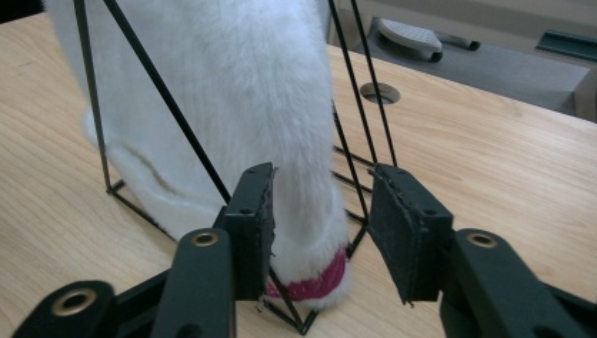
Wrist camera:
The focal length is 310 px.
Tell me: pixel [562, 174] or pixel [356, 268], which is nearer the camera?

pixel [356, 268]

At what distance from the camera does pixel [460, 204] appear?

26.1cm

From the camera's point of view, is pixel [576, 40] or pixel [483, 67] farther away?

pixel [483, 67]

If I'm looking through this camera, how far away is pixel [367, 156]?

29.7cm

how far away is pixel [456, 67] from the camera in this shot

165.9cm

